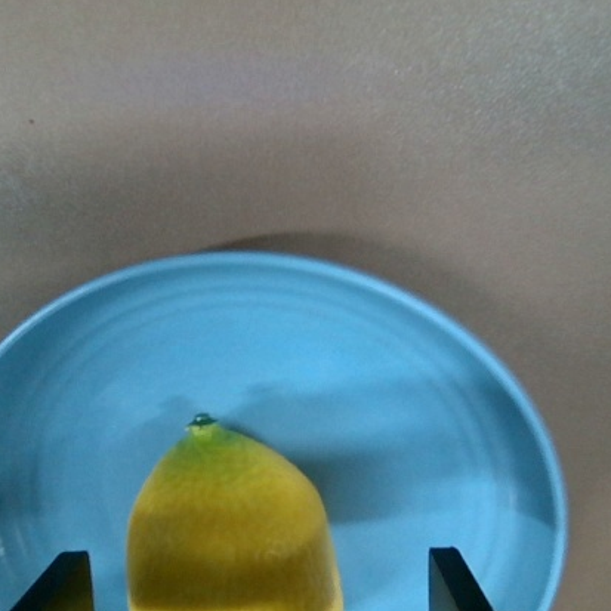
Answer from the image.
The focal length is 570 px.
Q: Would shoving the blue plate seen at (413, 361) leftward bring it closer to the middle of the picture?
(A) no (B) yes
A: (B)
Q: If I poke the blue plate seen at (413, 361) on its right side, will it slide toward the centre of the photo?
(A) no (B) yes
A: (B)
